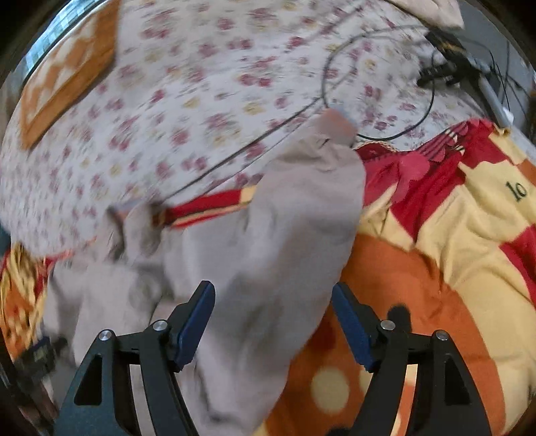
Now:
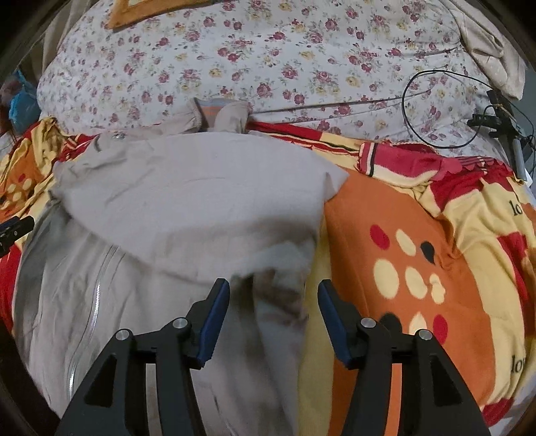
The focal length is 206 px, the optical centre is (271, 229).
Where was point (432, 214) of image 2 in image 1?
[403, 248]
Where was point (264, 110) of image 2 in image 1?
[174, 192]
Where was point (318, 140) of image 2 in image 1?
[238, 203]
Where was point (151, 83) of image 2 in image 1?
[74, 198]
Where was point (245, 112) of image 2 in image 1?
[146, 215]
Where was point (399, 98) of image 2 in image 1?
[319, 99]
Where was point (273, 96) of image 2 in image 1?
[175, 172]
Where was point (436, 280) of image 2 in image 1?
hidden
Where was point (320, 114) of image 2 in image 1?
[231, 169]
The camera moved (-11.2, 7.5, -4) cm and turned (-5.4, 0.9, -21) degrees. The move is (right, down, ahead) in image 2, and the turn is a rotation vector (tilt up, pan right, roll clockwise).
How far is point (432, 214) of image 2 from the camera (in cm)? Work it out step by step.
In image 1: (403, 248)
Lens distortion: too large to triangulate
Depth ≈ 23.7 cm
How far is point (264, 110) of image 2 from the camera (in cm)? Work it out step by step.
In image 1: (174, 192)
Lens distortion: too large to triangulate
Depth ≈ 32.8 cm
